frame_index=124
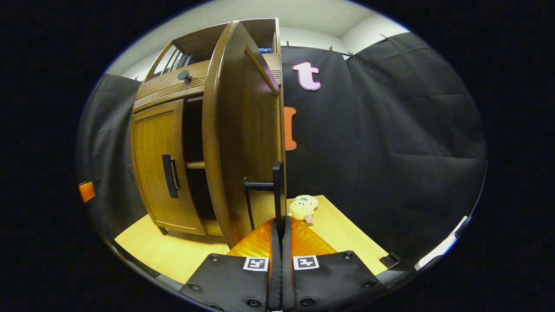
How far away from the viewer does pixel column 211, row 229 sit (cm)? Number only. 43.4
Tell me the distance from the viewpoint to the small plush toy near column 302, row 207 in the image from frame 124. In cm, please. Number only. 69.2
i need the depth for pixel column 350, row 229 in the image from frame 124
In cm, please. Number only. 52.5
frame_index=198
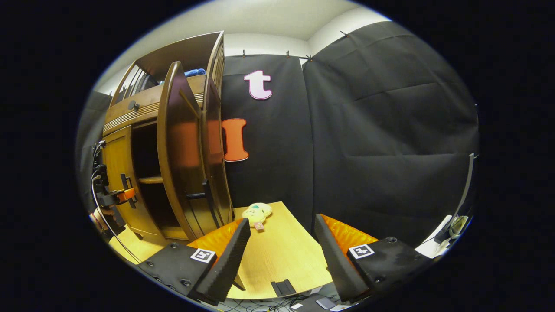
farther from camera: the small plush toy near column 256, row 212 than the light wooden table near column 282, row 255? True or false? true
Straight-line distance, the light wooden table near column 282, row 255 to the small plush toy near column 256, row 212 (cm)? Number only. 34.0
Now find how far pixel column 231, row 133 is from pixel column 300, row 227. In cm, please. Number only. 80.6
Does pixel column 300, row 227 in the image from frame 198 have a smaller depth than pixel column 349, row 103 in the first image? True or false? true
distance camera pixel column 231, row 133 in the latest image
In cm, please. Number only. 91.8
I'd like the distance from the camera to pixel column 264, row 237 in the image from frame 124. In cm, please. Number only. 9.6
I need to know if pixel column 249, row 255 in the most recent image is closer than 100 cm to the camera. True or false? true
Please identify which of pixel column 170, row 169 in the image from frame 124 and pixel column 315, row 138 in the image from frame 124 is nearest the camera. pixel column 170, row 169 in the image from frame 124
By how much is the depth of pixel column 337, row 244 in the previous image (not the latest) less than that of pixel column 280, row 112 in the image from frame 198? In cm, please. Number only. 55.2
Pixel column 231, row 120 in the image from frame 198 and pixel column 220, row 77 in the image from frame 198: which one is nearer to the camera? pixel column 220, row 77 in the image from frame 198
